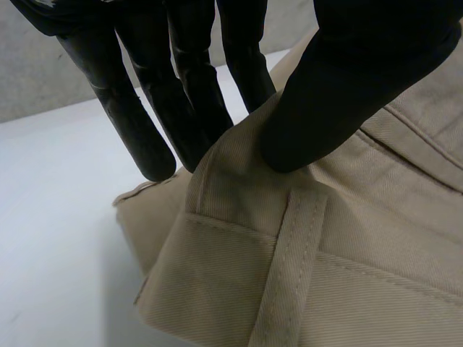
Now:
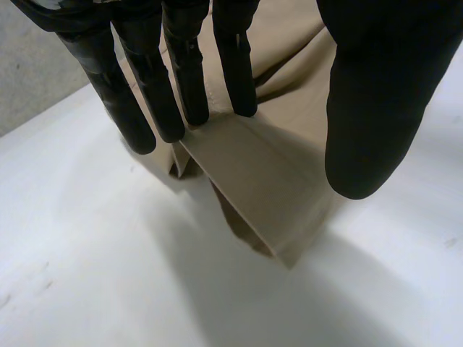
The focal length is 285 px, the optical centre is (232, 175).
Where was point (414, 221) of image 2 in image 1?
out of view
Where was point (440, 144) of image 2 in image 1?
out of view
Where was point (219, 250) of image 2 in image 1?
out of view
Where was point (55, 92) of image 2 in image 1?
[87, 90]
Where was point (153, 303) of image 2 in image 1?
out of view
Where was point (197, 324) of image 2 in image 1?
out of view
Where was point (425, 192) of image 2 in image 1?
out of view
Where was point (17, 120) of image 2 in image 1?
[40, 107]
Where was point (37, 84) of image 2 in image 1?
[72, 77]
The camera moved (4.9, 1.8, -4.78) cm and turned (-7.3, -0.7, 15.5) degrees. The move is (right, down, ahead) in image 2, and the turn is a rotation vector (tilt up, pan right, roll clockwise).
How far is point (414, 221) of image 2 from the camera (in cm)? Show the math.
Same point in image 1: out of view, so can't triangulate
Depth ≈ 16.5 cm
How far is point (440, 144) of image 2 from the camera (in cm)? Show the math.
Same point in image 1: out of view, so can't triangulate
Depth ≈ 19.6 cm
